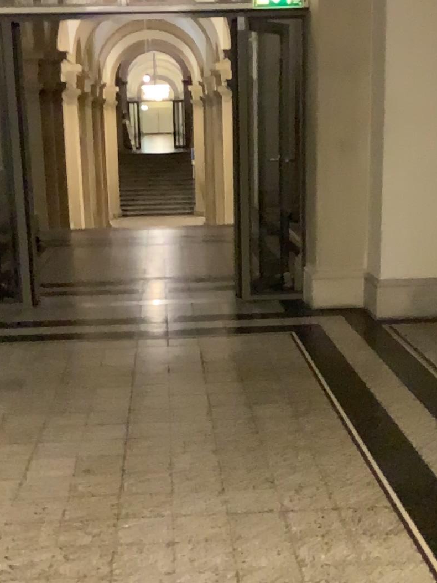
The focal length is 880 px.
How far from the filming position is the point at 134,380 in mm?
4758

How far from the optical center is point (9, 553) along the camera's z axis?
9.52 feet

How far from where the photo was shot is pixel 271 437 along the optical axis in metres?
3.92

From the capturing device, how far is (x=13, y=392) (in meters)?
4.58

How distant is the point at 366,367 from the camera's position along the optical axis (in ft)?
16.3

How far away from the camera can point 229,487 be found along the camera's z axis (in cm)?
340

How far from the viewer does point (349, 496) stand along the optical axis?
130 inches

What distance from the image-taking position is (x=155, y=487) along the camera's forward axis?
3.41 meters
